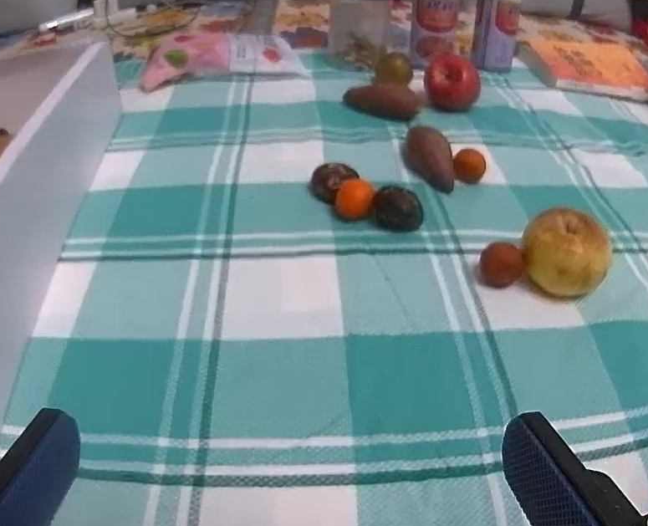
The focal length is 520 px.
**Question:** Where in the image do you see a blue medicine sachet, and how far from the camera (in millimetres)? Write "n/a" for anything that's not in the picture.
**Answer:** n/a

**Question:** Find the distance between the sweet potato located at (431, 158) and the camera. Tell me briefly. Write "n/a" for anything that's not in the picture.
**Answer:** It's 441 mm away.

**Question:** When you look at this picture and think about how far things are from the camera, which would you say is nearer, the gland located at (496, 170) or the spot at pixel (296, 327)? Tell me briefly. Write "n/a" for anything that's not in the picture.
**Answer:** n/a

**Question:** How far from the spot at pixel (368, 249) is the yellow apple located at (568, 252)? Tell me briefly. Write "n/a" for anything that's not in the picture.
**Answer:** Looks like 145 mm.

